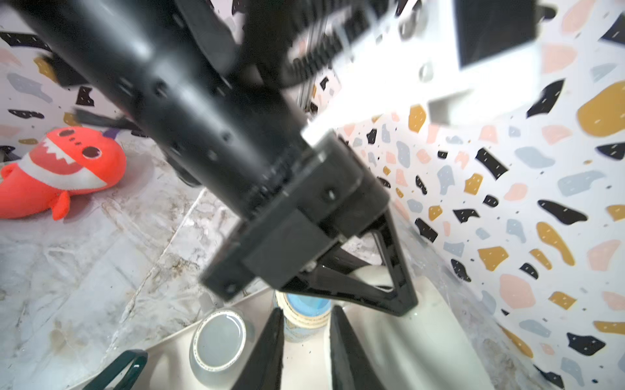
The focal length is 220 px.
lens-to-surface at (56, 367) distance ... 26.8 centimeters
line length the surface at (501, 92) to the surface at (128, 37) ... 13.3 centimeters
measured depth of the surface at (464, 155) ... 40.7 centimeters
